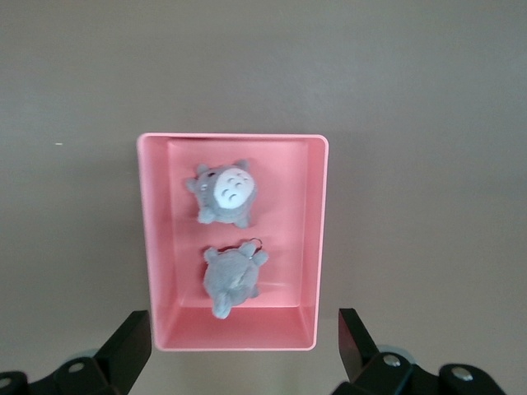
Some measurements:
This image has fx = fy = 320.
quick check: the toy at <224, 189> left or right of the tool tip
Format: JSON
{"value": "left"}
How far is it from the fingertips to the pink bin at <275, 321> (millimetres)? Format: JSON
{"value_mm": 404}
wrist view, how much up or down to line the jaws with the toy at <224, 189> (millimetres)? Format: JSON Use signs: + is down.
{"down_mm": -40}
What advance is still needed to bring the fingertips level with the toy at <224, 189> (millimetres)? Format: JSON
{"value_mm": 286}
